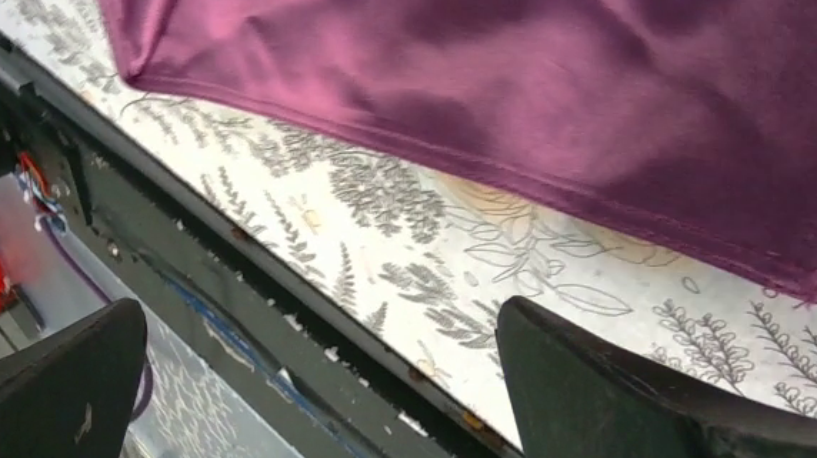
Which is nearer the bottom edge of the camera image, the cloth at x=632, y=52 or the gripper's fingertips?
the gripper's fingertips

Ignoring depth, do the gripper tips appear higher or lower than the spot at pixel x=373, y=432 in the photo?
higher

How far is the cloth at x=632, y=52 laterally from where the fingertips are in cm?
right: 6.3

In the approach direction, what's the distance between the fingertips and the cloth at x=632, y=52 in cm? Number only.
2.7

